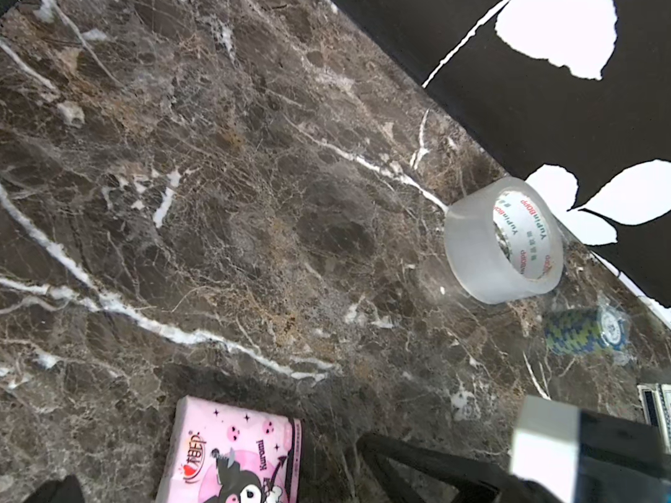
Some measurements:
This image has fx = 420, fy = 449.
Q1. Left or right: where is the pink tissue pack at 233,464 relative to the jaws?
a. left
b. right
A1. a.

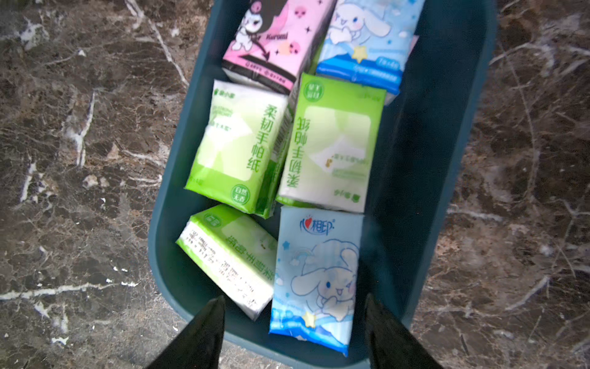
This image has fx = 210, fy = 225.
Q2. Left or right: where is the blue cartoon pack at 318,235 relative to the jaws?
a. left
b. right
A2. b.

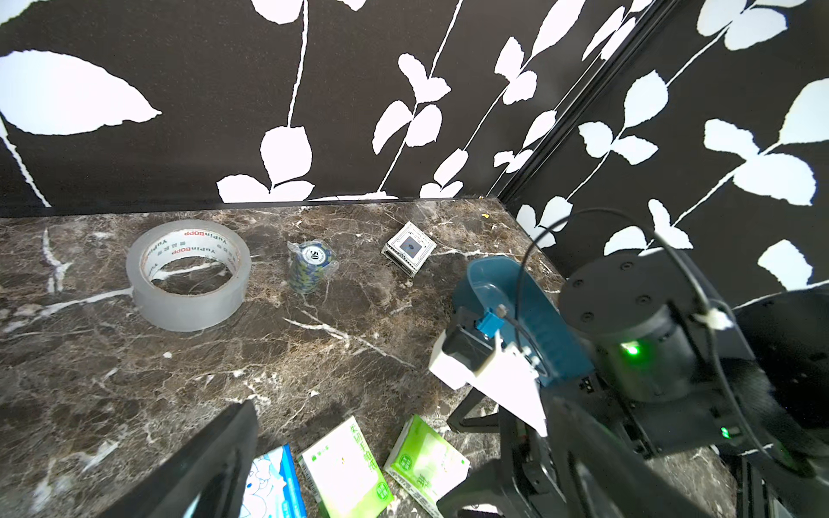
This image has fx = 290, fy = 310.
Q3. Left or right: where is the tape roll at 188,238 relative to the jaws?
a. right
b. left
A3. b.

